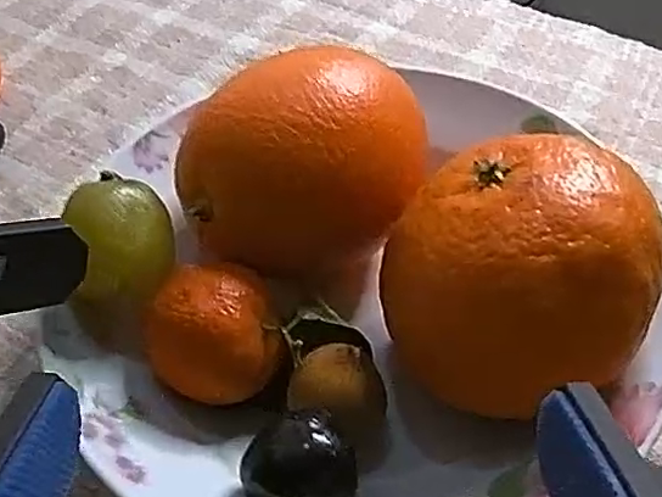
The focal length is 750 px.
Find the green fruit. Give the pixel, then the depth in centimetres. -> [123, 233], 19 cm
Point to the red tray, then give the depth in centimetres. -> not in the image
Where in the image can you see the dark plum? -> [298, 464]
